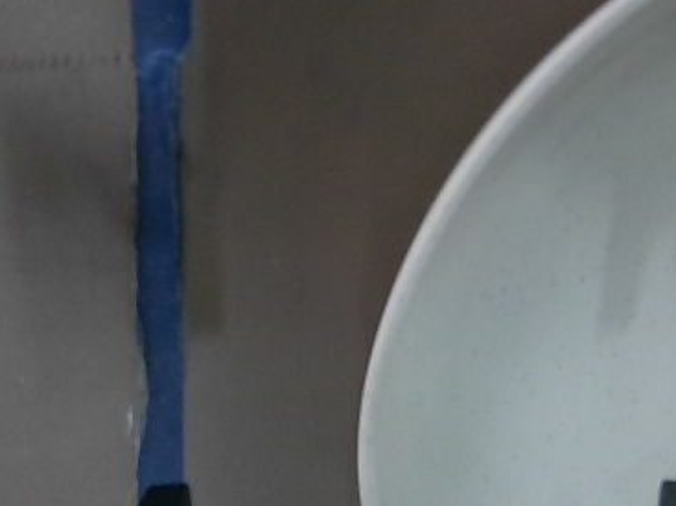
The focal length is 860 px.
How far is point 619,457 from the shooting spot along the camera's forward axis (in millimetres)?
205

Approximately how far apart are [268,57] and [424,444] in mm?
89

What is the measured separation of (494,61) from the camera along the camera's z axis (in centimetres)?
15.9

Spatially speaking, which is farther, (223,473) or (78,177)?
(223,473)

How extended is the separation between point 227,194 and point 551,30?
66mm

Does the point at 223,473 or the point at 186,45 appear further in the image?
the point at 223,473

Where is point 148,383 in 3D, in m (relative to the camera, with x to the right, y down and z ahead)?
(-0.039, 0.027, 0.175)

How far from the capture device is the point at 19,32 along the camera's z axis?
5.63 inches

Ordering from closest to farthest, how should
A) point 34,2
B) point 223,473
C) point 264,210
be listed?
point 34,2
point 264,210
point 223,473

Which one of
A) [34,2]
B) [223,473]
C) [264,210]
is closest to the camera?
[34,2]

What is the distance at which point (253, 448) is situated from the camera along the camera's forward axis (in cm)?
18.7

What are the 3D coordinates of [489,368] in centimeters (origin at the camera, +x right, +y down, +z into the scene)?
(3.3, 2.5, 18.7)

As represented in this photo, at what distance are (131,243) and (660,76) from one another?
0.105 meters

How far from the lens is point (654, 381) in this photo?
0.198 m

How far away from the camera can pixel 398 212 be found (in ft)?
0.552

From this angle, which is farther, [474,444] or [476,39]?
[474,444]

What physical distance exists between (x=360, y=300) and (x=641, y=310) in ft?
0.212

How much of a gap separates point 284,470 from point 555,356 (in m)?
0.066

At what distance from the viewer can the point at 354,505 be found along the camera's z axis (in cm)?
19.9

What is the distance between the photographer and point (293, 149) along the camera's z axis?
0.523 ft

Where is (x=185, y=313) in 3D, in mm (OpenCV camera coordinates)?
(-30, 12, 170)

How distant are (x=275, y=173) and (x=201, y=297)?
0.029m

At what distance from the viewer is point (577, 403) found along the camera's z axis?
196mm
